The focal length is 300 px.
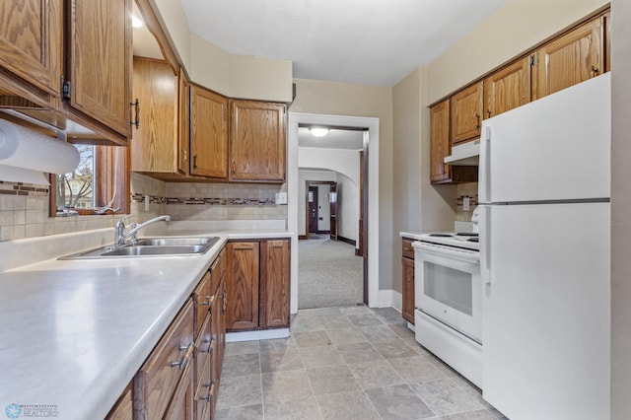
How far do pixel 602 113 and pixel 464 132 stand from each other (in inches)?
54.1

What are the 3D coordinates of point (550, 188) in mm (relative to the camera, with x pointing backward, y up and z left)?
(-1281, 90, -1000)

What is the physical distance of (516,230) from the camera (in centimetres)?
145

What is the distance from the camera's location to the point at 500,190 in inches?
60.6

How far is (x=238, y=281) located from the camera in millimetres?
2404

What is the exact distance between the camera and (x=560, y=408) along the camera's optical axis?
1.24 meters

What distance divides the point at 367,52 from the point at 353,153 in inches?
190

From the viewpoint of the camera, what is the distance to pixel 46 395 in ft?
1.20

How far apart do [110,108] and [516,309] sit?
193cm

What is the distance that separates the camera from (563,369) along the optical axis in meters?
1.23

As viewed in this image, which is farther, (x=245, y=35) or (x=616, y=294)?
(x=245, y=35)

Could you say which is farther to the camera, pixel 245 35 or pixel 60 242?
pixel 245 35

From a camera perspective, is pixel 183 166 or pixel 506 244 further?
pixel 183 166

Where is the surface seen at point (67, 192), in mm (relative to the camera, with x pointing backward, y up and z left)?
(-1527, 87, 1257)

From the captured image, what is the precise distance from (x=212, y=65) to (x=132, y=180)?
1177 millimetres

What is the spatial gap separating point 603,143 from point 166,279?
1.59 meters

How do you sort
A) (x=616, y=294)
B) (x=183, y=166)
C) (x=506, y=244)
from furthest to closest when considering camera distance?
(x=183, y=166) > (x=506, y=244) > (x=616, y=294)

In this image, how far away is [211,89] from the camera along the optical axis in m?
2.51

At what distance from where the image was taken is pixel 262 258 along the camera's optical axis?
2.46m

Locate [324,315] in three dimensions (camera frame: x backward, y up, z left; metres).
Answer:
(-3.05, -1.07, -0.09)

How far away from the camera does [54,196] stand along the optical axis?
4.34 feet

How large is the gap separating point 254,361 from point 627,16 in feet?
8.05

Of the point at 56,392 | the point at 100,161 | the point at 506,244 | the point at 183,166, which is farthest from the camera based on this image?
the point at 183,166
